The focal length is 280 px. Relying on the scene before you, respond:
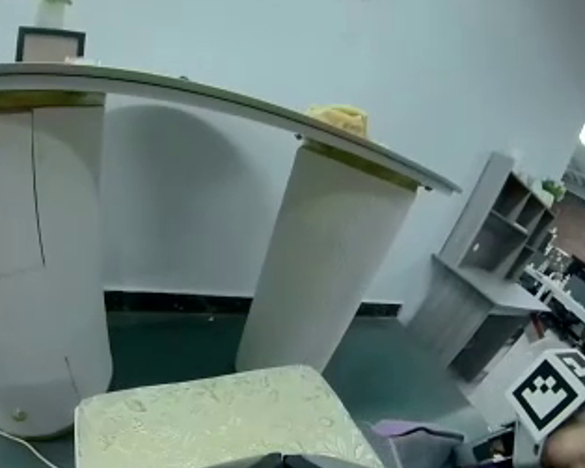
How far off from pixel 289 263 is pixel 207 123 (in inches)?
19.95

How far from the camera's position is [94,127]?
418mm

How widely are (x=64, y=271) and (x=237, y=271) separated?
700 millimetres

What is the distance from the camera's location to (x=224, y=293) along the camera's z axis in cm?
109.3

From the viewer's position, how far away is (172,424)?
0.244 metres

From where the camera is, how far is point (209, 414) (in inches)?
10.65

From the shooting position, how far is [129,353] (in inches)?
30.79

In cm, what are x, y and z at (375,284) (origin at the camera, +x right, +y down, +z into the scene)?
(42.8, 24.5, 141.1)

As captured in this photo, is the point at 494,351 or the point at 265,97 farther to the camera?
the point at 494,351

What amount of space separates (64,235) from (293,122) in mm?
400

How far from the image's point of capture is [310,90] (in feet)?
2.960

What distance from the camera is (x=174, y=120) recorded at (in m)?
0.803

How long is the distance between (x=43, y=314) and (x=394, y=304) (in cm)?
156.4

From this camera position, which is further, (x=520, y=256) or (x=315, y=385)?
(x=520, y=256)

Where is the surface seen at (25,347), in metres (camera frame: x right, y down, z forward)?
(-0.480, 0.168, 0.352)

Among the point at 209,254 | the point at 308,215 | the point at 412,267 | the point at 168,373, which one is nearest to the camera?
the point at 308,215

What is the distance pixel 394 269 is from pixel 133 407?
1.367m

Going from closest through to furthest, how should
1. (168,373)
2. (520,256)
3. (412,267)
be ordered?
(168,373), (412,267), (520,256)

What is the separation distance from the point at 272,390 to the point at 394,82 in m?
1.066

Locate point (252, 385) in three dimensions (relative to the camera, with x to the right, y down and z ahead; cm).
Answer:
(-5.3, 19.9, 33.5)

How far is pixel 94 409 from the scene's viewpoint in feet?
0.769

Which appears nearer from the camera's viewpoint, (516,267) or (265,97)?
(265,97)

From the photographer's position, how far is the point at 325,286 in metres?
0.632
